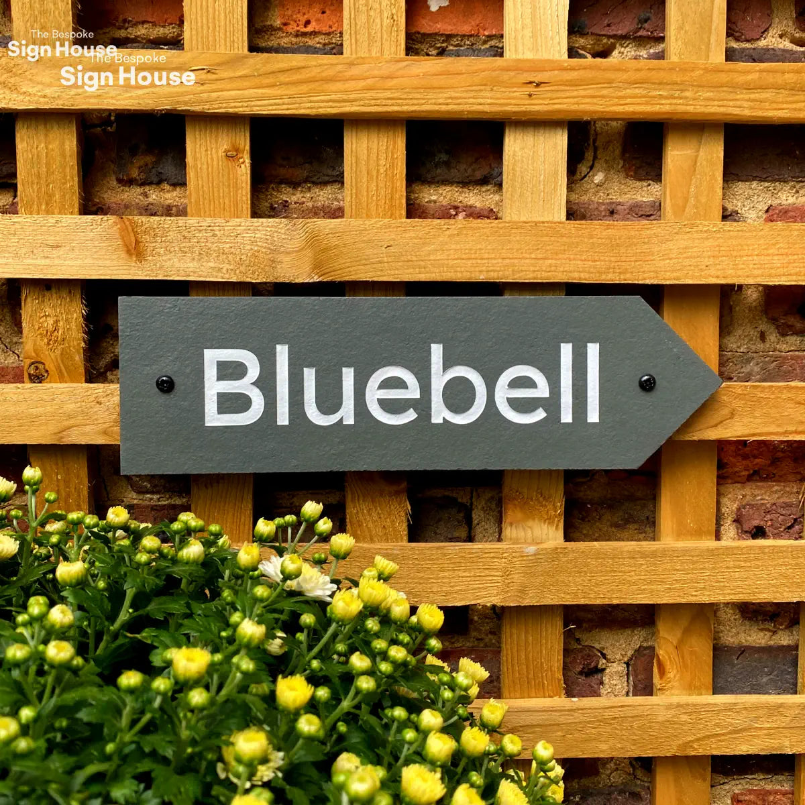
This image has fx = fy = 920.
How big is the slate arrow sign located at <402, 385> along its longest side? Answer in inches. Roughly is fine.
It's about 15 inches long.

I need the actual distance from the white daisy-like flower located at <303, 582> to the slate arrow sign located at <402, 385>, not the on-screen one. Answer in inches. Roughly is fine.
approx 6 inches

